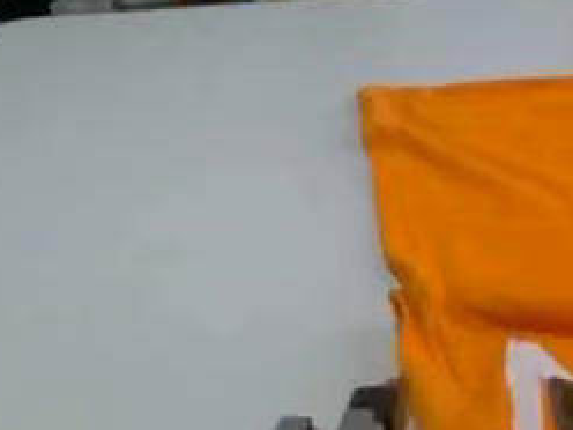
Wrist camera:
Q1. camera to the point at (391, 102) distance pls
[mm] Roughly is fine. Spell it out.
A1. four hundred eighty-seven millimetres

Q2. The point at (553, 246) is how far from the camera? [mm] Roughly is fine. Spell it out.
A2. three hundred forty-nine millimetres

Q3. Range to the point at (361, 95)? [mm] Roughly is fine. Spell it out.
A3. four hundred ninety-six millimetres

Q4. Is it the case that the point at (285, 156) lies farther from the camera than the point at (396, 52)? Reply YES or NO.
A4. NO

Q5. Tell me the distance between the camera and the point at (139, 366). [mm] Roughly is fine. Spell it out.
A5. three hundred twenty-eight millimetres

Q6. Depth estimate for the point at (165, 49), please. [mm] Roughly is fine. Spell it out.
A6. six hundred thirty-three millimetres

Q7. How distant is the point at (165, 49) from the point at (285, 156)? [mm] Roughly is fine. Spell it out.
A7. two hundred sixteen millimetres

